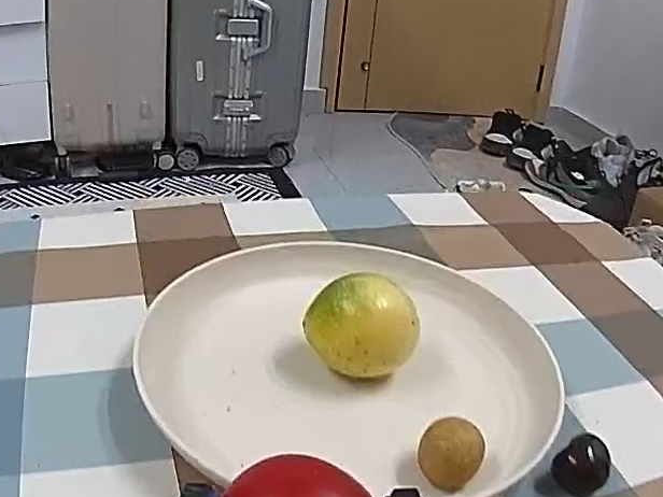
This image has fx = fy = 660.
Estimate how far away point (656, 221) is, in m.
1.444
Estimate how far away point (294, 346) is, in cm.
33.8
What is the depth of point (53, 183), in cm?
158.3
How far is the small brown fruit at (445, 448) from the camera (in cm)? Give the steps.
Actual size ≈ 2.8 cm
Edges: (424, 430), (475, 474)
Apparent size = √((475 − 424)² + (474 − 430)²) = 67 px
Depth = focal length × actual size ÷ apparent size = 660 × 2.8 ÷ 67 = 27.6 cm
